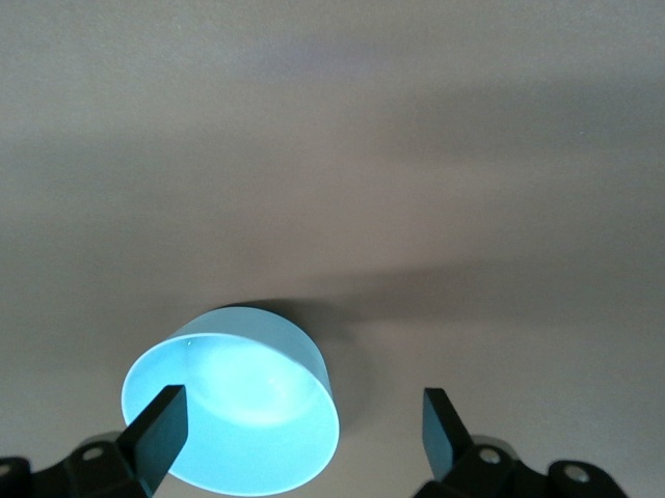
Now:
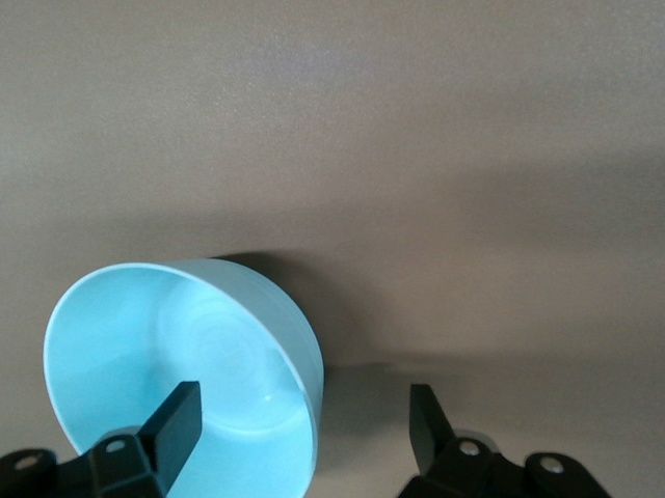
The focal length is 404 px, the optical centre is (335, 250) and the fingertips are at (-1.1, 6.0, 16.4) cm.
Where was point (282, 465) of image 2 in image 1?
[306, 438]
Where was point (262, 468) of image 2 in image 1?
[289, 442]
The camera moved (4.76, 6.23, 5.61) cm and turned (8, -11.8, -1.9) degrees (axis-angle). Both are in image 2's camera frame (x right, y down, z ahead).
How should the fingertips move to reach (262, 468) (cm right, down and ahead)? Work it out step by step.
Same point in image 1: (289, 442)
Lens distortion: small
Corrected for the turn = (289, 442) rotated by (-8, 11.8, 1.9) degrees = (364, 515)
Shift in x = 364 - 262 = 102 px
Pixels from centre = 364 - 335 = 29 px
Depth = (focal length * move right - pixels from centre * move ahead) / shift = (404 * 4.76 - 29 * 5.61) / 102 = (1923.04 - 162.69) / 102 = 1760.35 / 102 = 17.3 cm
Right of the camera ~ -3.2 cm
Down from the camera ~ 9.5 cm
From the fingertips = (right, down, depth) - fingertips = (-3.2, 9.5, 17.3) - (-1.1, 6.0, 16.4) = (-2.1, 3.5, 0.9) cm
Between the fingers? no
